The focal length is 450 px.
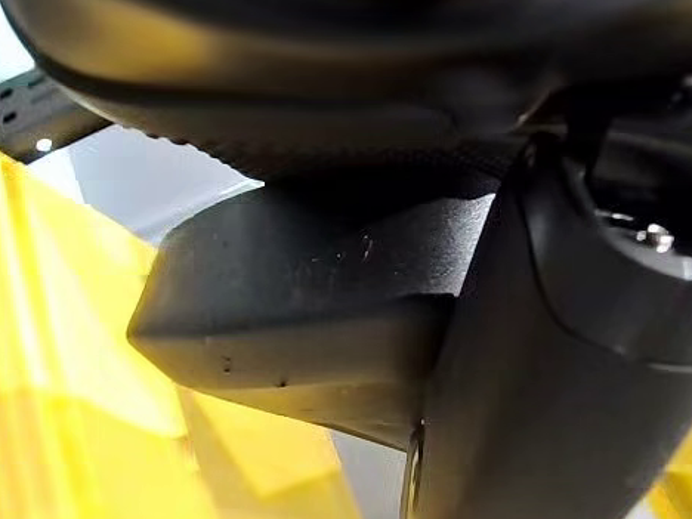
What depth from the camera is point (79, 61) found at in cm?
6.2

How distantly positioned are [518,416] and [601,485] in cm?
1.6

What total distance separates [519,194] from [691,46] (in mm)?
24

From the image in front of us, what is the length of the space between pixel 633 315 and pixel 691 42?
3.0 centimetres

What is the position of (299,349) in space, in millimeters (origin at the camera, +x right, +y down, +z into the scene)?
(-9, 18, 88)

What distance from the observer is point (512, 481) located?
6.7 cm

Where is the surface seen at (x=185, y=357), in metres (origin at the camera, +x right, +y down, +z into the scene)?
(-0.034, 0.021, 0.101)

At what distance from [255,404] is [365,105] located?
7.5 centimetres

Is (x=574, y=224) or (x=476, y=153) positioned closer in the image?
(x=574, y=224)

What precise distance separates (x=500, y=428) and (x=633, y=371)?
2.1 cm

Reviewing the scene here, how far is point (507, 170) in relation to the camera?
65 mm

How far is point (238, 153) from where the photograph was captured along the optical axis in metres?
0.079

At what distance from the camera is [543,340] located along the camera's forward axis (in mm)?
58

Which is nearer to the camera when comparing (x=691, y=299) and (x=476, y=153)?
(x=691, y=299)

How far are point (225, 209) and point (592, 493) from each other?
92 millimetres

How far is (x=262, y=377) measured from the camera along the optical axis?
9.6 cm

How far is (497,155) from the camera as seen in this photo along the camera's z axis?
0.072 meters

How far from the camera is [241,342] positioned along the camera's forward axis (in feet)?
0.302

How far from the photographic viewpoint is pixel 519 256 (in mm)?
58

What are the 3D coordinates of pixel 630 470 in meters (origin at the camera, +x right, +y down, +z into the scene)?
(0.041, 0.030, 0.059)

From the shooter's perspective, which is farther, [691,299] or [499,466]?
[499,466]
